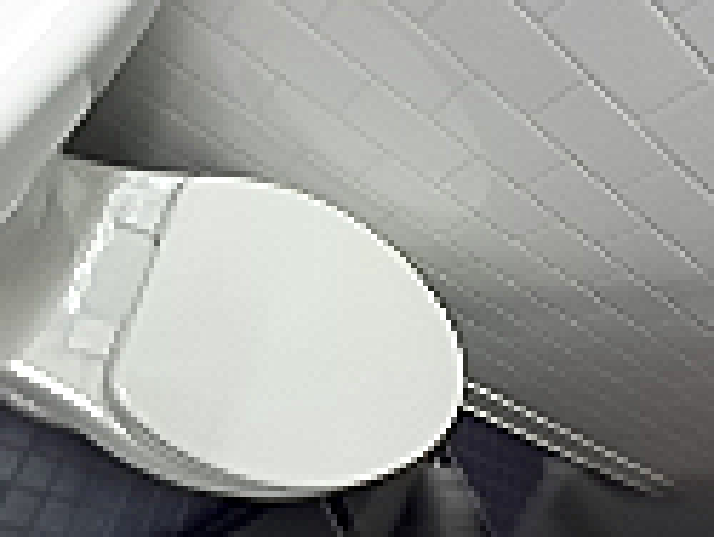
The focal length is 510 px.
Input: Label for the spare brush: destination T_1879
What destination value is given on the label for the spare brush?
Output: The destination value is T_1879.
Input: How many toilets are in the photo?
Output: There is one toilet.
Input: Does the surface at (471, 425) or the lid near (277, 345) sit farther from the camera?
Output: Farther: the surface at (471, 425)
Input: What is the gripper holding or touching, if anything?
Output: Nothing that can be seen
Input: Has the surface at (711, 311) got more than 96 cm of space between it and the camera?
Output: No.
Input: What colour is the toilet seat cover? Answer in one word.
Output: White
